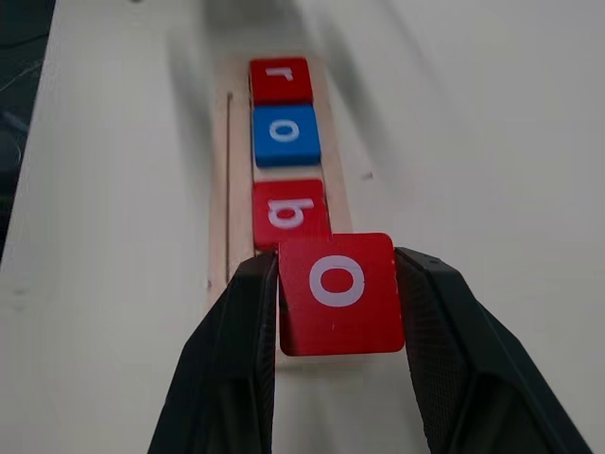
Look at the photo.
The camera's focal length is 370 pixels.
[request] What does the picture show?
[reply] A black two-fingered gripper holds a red block marked with a white ring-shaped letter above a pale wooden tray holding red and blue letter blocks on a white surface.
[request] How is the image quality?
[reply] Slightly soft and dim, with soft shadows
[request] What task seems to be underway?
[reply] The gripper seems to be placing a letter block into, or picking it from, a row in a wooden tray.
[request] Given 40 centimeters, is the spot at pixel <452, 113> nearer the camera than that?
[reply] yep
